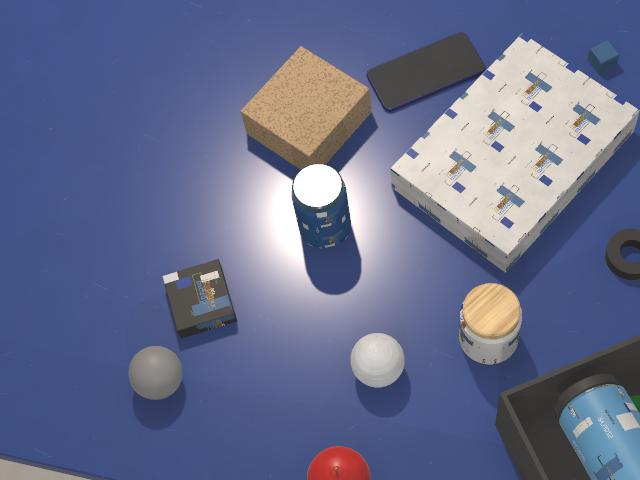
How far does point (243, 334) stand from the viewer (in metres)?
1.547

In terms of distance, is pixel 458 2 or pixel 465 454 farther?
pixel 458 2

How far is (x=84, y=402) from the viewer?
1526 millimetres

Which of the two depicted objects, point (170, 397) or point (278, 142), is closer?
point (170, 397)

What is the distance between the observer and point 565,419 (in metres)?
1.363

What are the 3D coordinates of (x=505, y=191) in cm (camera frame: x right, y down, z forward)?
(23.7, -6.2, 154.1)

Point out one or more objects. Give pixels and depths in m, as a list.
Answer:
- box [199, 298]: 1.543 m
- block [603, 57]: 1.647 m

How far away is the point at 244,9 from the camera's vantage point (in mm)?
1770

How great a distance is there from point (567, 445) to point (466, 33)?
61.2cm

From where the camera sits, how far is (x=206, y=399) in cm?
151.3

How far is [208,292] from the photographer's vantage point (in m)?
1.546

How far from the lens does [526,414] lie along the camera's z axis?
1460 mm

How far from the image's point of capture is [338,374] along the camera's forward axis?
1.512 m

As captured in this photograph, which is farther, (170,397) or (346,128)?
(346,128)

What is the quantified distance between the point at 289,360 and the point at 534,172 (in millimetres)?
396

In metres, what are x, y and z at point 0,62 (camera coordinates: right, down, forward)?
(-0.469, -0.260, 1.767)

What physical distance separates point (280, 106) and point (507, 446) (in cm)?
53.9

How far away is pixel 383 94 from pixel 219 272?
1.144 feet
